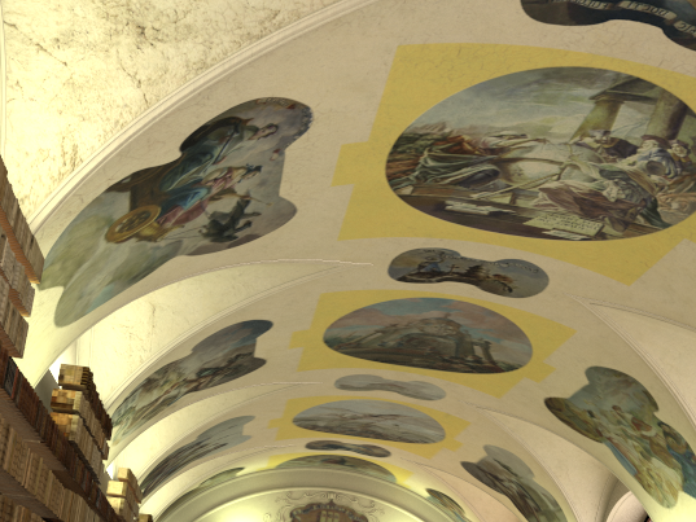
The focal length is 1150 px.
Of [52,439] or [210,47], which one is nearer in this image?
[210,47]

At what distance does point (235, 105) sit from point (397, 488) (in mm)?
26283

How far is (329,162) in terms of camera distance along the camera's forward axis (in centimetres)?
1326

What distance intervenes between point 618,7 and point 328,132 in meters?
3.49

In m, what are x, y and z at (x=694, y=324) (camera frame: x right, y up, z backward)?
(5.00, -0.90, -16.24)

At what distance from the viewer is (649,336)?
1770cm

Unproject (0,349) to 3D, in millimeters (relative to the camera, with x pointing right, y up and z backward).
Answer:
(-2683, -698, -9234)

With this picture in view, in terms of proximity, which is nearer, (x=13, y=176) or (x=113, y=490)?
(x=13, y=176)

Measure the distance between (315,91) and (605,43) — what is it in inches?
111

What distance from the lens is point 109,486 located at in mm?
21475

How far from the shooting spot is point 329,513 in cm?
3539

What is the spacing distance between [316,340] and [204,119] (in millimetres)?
10290

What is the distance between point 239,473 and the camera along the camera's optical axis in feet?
115

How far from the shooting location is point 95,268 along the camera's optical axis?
504 inches

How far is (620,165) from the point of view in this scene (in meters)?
13.2

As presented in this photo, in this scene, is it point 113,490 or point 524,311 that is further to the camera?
point 113,490

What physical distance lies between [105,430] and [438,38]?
8795mm

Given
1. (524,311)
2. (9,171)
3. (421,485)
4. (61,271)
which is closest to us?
(9,171)

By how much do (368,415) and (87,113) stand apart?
59.9 feet

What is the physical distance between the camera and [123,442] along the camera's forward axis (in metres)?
21.1

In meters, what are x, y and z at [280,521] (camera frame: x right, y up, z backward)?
(-2.09, -7.99, -35.10)

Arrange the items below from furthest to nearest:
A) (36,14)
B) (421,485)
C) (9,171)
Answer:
1. (421,485)
2. (9,171)
3. (36,14)

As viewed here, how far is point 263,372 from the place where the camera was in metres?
22.6
